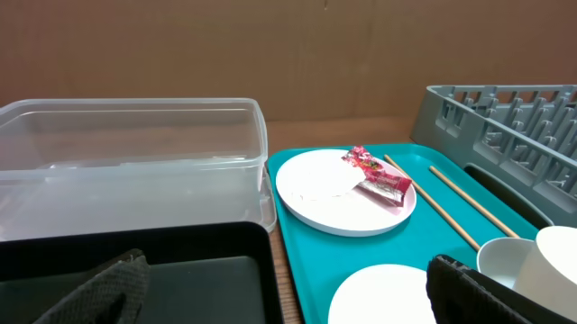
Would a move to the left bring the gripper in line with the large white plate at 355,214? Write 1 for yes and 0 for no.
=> 0
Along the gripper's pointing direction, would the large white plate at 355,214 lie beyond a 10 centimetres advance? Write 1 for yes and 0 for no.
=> 1
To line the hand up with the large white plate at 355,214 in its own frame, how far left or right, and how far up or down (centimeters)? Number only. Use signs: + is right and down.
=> [8.4, 14.9]
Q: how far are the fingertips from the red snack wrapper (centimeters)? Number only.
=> 30.9
